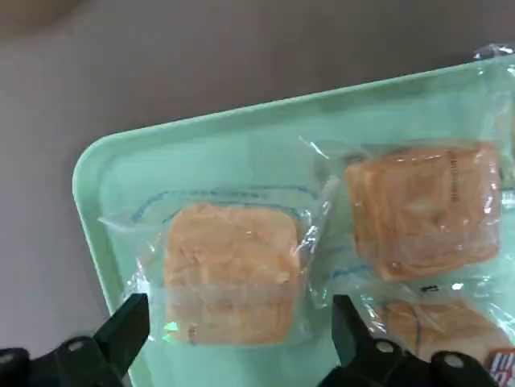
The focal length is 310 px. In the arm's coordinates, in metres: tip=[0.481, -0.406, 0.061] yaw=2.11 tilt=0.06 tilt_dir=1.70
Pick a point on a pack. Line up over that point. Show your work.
Pack: at (229, 274)
Spot straight below the gripper: (242, 284)
Error right in the picture ~ -0.007 m
Error up in the picture ~ 0.006 m
Picture right, in the arm's axes = (cos(yaw), sin(yaw)) = (cos(2.11), sin(2.11)) = (-0.513, 0.858)
Picture up, in the arm's axes = (-sin(yaw), cos(yaw)) = (-0.858, -0.513)
Move = error right * picture right + error up * picture up = -0.007 * (-0.513, 0.858) + 0.006 * (-0.858, -0.513) = (-0.002, -0.009) m
New position = tip + move = (0.481, -0.406) + (-0.002, -0.009) = (0.479, -0.415) m
Length of the move = sqrt((-0.002)**2 + (-0.009)**2) = 0.009 m
Lined up before moving (within 0.02 m)? 0.009 < 0.02, so yes
